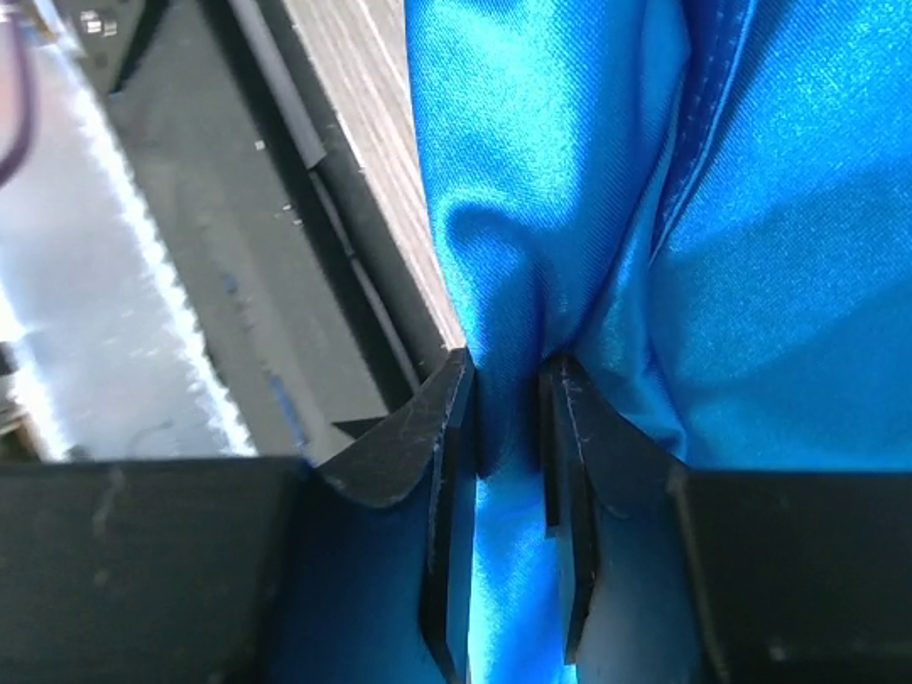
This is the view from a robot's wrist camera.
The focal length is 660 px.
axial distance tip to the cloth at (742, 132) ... 1 cm
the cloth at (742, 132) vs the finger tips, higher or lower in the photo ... higher
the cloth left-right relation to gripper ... right
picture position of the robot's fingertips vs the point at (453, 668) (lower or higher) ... higher
